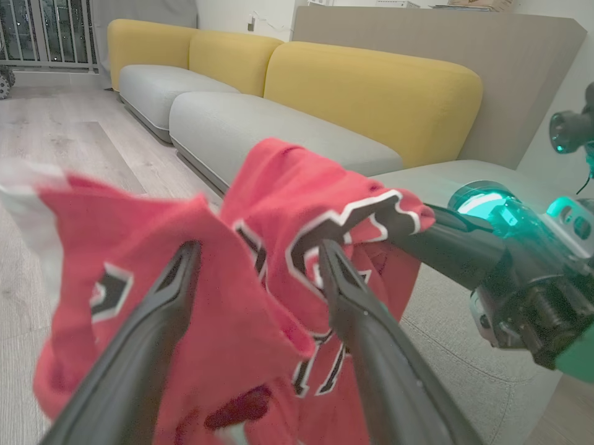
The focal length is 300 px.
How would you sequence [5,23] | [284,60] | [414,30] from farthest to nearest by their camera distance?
[5,23]
[284,60]
[414,30]

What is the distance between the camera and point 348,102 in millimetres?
1436

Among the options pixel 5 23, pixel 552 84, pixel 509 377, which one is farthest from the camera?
pixel 5 23

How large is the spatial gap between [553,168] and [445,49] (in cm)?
67.8

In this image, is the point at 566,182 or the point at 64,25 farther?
the point at 64,25

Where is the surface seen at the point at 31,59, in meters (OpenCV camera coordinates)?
(-2.635, -1.626, 2.613)

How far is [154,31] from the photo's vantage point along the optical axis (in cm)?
230.4

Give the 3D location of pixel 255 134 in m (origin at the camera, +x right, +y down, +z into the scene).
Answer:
(-0.153, -0.326, 1.092)

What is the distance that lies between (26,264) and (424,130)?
142.3cm

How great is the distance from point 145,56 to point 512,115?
2.581 metres

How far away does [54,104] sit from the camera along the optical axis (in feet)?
7.067

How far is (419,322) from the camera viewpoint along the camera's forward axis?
44.6 cm

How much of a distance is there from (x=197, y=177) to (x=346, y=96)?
2.716 feet

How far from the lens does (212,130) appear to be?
128.1 cm

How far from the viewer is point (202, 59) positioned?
2.371m

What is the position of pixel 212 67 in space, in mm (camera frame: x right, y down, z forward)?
(-667, -1229, 2284)

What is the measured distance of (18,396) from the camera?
0.523 m

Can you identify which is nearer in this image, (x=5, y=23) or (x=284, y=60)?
(x=284, y=60)

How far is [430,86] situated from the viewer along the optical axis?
3.800 feet

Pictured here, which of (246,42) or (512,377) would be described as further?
(246,42)

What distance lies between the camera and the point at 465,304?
46.4 centimetres

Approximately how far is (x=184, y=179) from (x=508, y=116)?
4.643 ft

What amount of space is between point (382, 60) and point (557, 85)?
68.9 cm
